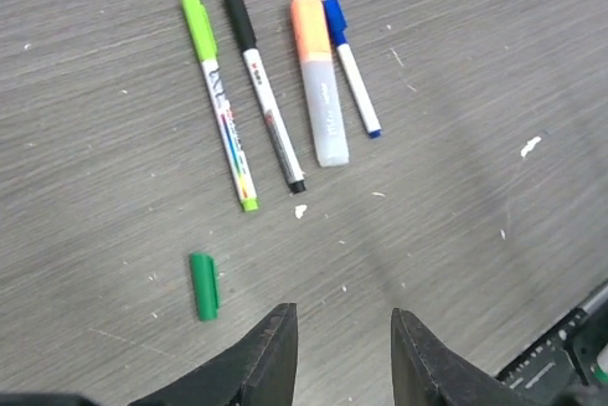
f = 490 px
If something is placed just right of the white pen at (233, 4) in the picture, is it on the side of the white pen at (233, 4) that faces the blue-ended pen at (336, 22)? Answer: Yes.
If the box drawn around the white pen at (233, 4) is expanded until it covers the blue-ended pen at (336, 22) too, which vertical edge of the box stays where it was, the right or left one? Answer: Left.
As a shutter curtain closes across the frame starting from the right, which is hidden last, the orange-capped highlighter at (312, 34) or the green-ended pen at (195, 13)? Answer: The green-ended pen.
Held up as a printed transparency and seen from its printed side, which side of the green-ended pen at (195, 13) would the orange-capped highlighter at (312, 34) be on, right or left? Answer: Right.
